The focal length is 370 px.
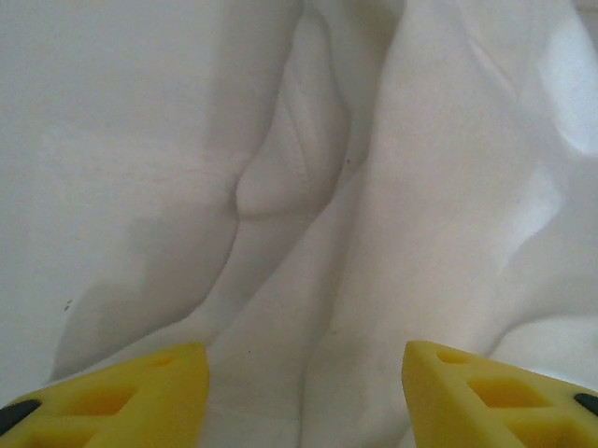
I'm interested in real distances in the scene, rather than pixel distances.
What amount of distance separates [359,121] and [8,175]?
0.356 feet

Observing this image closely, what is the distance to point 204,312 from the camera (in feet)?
0.374

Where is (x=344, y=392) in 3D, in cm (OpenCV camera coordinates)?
(1.4, 5.4, 11.6)

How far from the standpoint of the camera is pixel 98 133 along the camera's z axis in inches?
4.28

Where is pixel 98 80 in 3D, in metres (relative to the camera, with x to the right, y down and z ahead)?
(-0.060, -0.043, 0.109)

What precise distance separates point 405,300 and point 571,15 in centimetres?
15.1

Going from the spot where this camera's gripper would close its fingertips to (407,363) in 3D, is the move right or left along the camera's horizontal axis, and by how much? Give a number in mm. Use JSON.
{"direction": "right", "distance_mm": 25}

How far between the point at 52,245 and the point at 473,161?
0.140m

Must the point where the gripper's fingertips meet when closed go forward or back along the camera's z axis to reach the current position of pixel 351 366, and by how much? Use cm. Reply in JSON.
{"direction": "forward", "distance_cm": 2.3}

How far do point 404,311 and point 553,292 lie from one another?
77mm

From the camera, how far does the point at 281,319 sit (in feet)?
0.376

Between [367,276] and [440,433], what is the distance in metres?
0.054

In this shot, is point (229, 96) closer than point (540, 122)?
Yes

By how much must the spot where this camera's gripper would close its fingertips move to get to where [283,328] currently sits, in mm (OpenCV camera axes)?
(-7, -2, 21)

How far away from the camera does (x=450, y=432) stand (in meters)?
0.066

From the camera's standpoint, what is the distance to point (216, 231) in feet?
0.386

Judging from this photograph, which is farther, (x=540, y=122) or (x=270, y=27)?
(x=540, y=122)

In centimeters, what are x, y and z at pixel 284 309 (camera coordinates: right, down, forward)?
(-0.5, 2.7, 11.5)

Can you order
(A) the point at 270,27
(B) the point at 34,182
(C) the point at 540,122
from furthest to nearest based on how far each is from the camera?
(C) the point at 540,122, (A) the point at 270,27, (B) the point at 34,182

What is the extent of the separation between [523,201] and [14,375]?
178 millimetres

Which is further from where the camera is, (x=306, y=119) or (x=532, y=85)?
(x=532, y=85)

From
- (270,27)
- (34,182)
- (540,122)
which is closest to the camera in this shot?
(34,182)

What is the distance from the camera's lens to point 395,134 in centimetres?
12.3

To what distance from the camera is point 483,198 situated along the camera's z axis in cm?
13.5

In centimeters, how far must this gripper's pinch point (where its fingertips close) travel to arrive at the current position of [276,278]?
3.0

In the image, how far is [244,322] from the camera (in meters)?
0.113

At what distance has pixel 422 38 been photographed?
0.128 m
